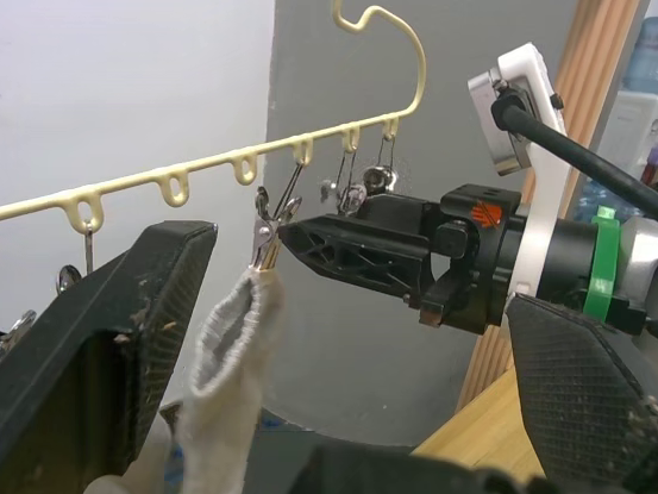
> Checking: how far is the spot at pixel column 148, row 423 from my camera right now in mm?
70 millimetres
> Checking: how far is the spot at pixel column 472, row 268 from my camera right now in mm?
178 millimetres
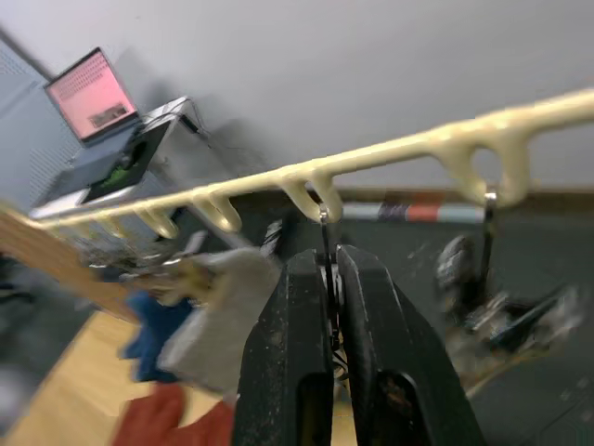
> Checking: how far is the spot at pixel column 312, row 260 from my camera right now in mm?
86 millimetres
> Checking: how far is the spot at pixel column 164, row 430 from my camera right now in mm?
366 millimetres
